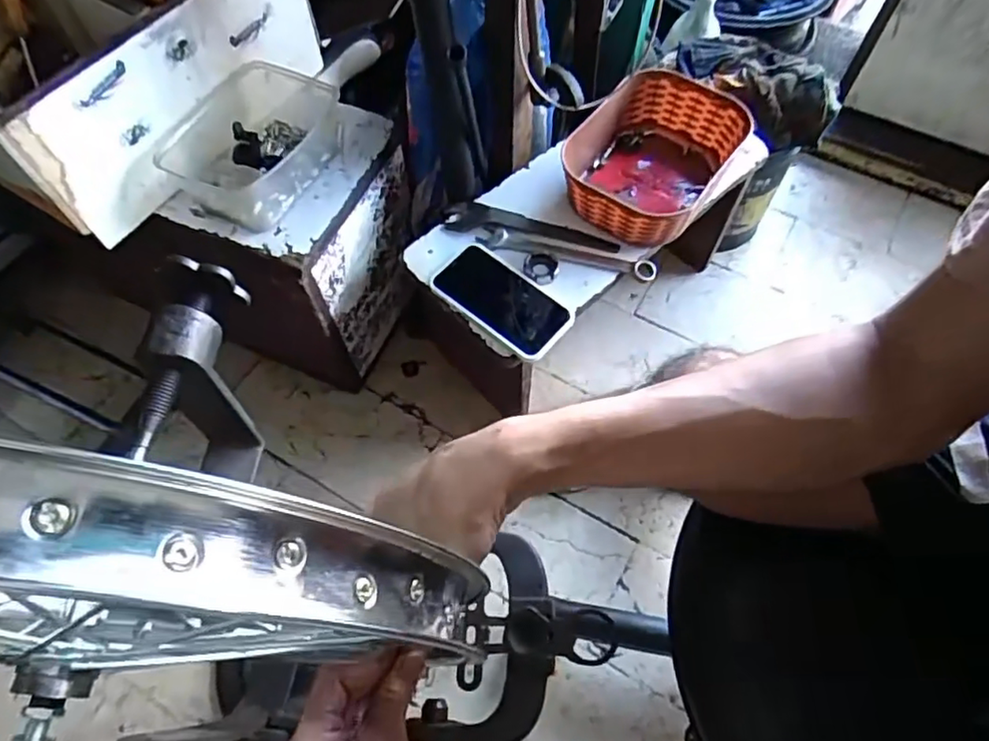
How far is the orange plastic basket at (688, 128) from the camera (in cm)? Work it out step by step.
Edge pixels: (591, 224), (723, 93)
True size ≈ 22.0 cm
Apparent size = √((723 - 591)² + (224 - 93)²) = 186 px
Focal length ≈ 620 px
Depth = focal length × true size / apparent size = 620 × 22.0 / 186 = 73.3 cm
